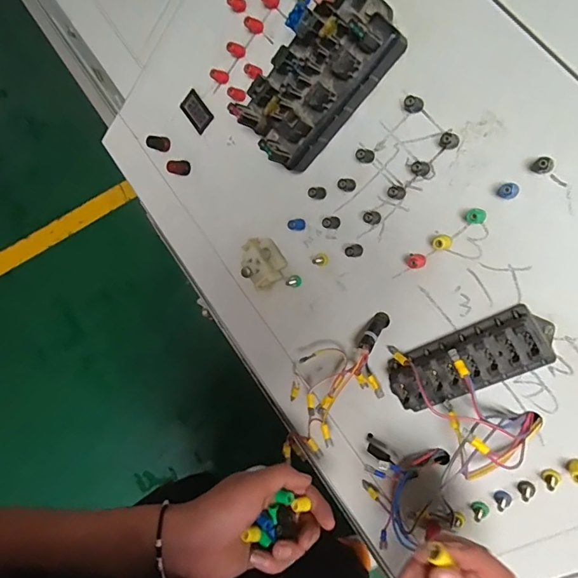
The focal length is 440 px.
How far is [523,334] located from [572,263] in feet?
0.23

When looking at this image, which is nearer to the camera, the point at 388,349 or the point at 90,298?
the point at 388,349

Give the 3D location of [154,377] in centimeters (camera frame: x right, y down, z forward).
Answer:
(-48.4, 31.9, 159.6)

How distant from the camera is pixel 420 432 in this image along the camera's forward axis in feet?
1.49

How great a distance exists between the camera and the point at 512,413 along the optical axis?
38.7 centimetres

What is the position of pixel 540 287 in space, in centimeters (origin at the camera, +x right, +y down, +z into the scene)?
(20.8, -0.1, 36.7)

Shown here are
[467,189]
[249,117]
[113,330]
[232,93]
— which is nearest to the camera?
[467,189]

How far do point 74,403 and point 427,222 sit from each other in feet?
5.07

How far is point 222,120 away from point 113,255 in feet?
4.11

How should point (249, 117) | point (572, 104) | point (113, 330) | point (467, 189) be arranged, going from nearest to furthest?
point (572, 104) → point (467, 189) → point (249, 117) → point (113, 330)

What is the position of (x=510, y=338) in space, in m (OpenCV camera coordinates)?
(0.177, 0.040, 0.353)

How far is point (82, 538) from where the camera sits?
1.184ft

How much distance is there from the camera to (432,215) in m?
0.40

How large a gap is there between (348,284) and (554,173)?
0.20 metres

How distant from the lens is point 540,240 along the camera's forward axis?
363 mm

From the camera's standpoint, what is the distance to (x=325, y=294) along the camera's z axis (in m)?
0.48

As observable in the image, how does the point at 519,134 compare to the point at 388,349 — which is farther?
the point at 388,349

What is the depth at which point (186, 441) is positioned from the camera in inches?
62.56

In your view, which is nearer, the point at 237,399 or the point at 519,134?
the point at 519,134

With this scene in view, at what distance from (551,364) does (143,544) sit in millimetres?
372

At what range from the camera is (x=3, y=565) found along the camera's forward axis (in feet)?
1.08

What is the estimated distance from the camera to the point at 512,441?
38.1cm

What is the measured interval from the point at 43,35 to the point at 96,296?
104.9 cm
